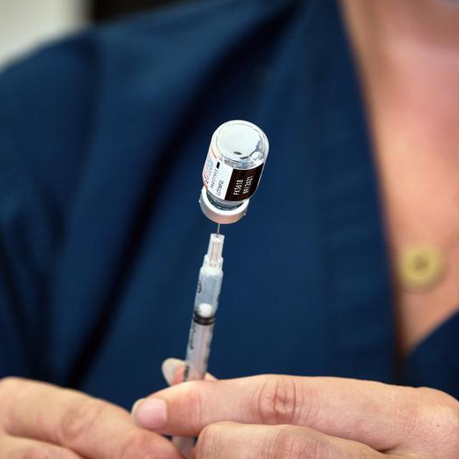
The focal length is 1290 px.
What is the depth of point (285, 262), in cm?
51.8
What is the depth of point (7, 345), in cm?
55.2
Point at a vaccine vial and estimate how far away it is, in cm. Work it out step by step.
Position in the image: (233, 170)
Opposite edges: (217, 222), (246, 121)
Apparent size = √((246 − 217)² + (222 − 121)²) = 105 px
Physical size ≈ 3.1 cm
Distance from the camera = focal length × physical size ÷ apparent size = 1290 × 3.1 ÷ 105 = 38.1 cm
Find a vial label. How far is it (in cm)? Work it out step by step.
Position in the image: (229, 179)
Opposite edges: (203, 169), (255, 188)
Apparent size = √((255 − 203)² + (188 − 169)²) = 55 px
Physical size ≈ 1.6 cm
Distance from the camera = focal length × physical size ÷ apparent size = 1290 × 1.6 ÷ 55 = 37.5 cm
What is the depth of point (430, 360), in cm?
48.5
